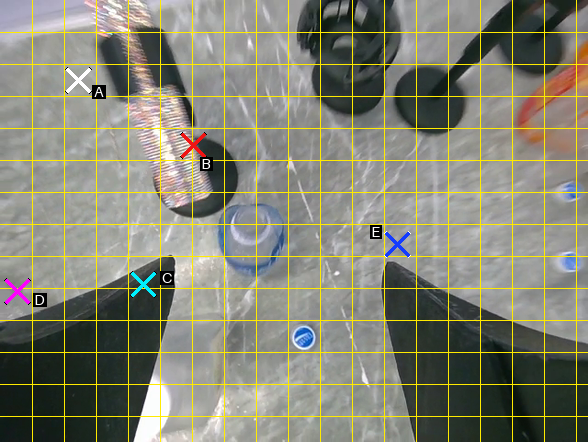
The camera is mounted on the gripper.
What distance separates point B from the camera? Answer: 27.9 cm
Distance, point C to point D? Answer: 44.2 cm
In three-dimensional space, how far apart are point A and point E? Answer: 50.1 cm
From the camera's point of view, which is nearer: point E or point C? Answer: point C
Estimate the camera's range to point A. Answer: 49.5 cm
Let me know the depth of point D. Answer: 44.1 cm
